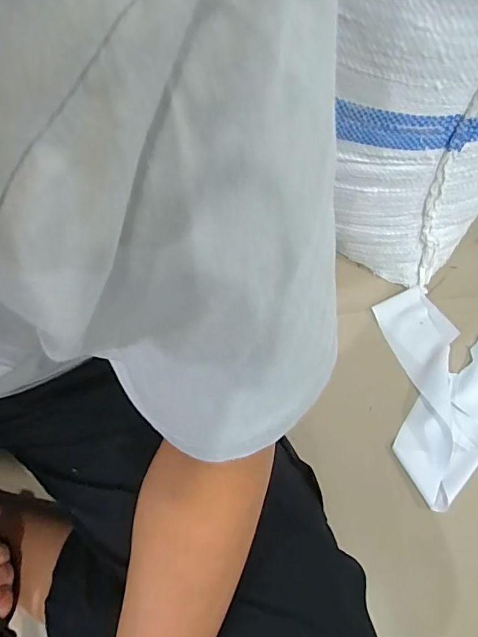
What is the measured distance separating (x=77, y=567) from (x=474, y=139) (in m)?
0.504

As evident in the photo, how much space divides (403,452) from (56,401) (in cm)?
34.6

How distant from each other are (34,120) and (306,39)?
0.188 feet

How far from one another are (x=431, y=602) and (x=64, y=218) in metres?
0.487

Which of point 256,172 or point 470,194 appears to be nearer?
point 256,172

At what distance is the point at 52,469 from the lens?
1.208 feet

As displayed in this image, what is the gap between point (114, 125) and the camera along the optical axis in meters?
0.077

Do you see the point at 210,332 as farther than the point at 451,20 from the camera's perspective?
No

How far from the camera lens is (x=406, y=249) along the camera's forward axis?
1.677ft

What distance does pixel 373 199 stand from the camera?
0.458 m

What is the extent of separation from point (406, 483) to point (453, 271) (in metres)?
0.264

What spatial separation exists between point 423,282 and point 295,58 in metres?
0.487

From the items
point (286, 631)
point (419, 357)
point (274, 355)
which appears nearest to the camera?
point (274, 355)

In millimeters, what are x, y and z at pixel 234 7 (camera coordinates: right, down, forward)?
(-1, -55, 78)

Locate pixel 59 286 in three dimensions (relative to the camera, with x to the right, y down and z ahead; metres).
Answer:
(-0.040, -0.007, 0.100)

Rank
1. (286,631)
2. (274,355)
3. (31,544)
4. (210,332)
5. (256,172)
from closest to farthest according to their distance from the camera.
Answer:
(256,172) < (210,332) < (274,355) < (286,631) < (31,544)

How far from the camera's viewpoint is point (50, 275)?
0.097m

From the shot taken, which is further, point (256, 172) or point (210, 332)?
point (210, 332)

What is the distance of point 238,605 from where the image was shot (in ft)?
0.987

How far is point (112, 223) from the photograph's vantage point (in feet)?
0.301

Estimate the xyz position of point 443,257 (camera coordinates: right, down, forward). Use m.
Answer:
(0.247, -0.074, 0.526)

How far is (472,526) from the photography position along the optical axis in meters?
0.433

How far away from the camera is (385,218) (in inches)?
18.86
